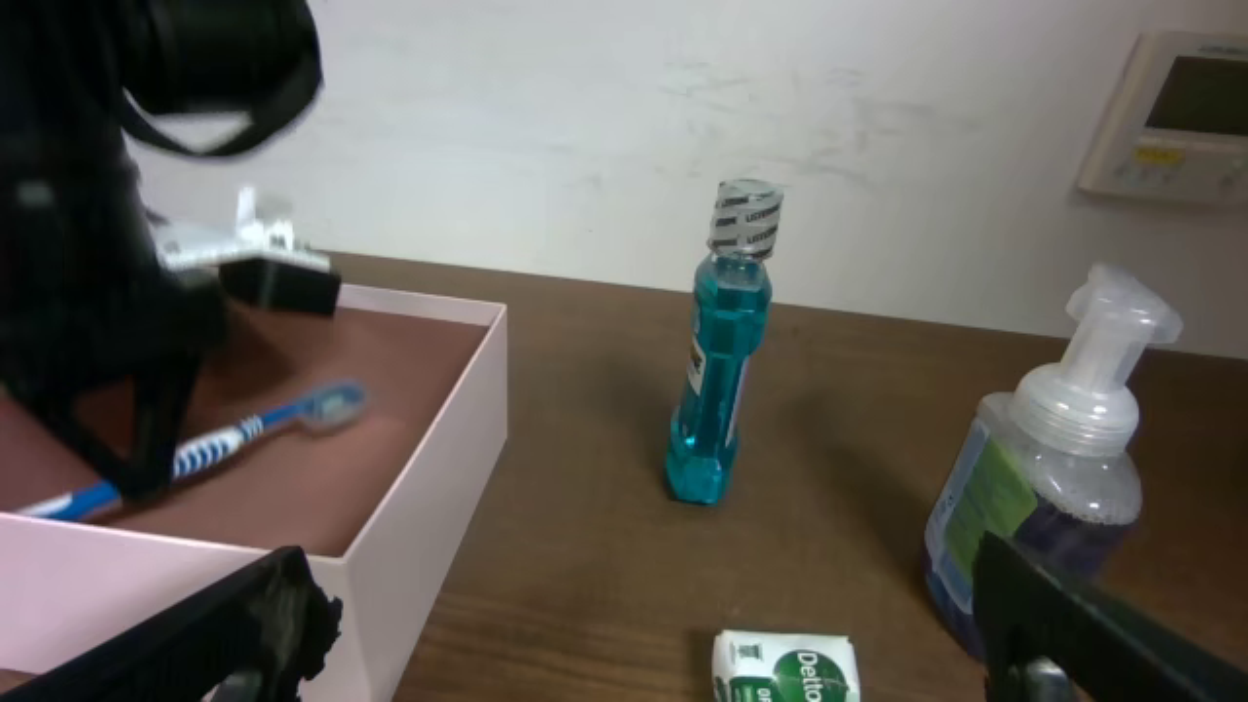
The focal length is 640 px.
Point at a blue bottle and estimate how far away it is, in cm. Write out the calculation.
Location: (730, 281)
Edge pixels: (693, 336), (757, 347)
Size in the image = sqrt((757 - 693)^2 + (347 - 336)^2) = 65 px
Physical size: about 3.2 cm
Depth = focal length * physical size / size in the image = 640 * 3.2 / 65 = 31.5 cm
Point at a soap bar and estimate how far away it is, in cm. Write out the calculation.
Location: (769, 665)
Edge pixels: (712, 665), (855, 665)
Size in the image = 855 - 712 = 143 px
Physical size: about 5.4 cm
Depth = focal length * physical size / size in the image = 640 * 5.4 / 143 = 24.2 cm
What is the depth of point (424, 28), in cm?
54.0
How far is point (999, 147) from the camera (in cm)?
53.7
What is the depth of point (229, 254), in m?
0.274
